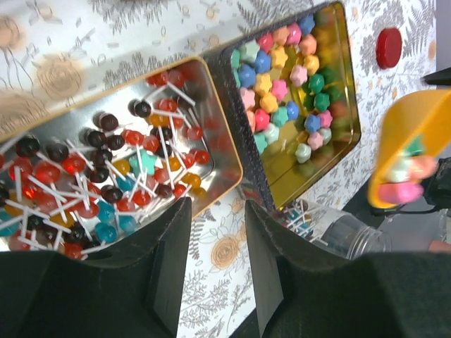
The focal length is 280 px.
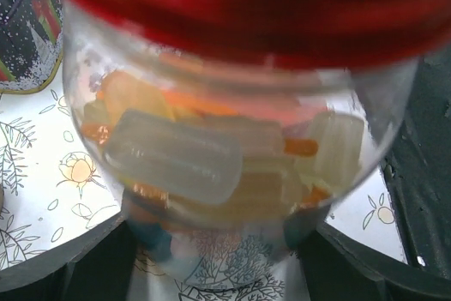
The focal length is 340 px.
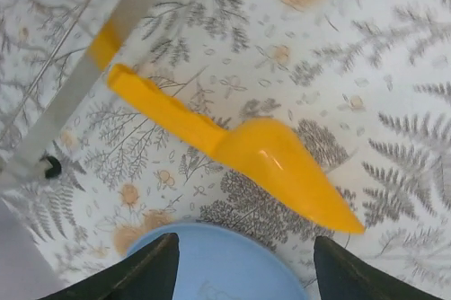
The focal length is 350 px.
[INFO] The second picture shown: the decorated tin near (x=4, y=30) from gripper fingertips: 5.3 inches
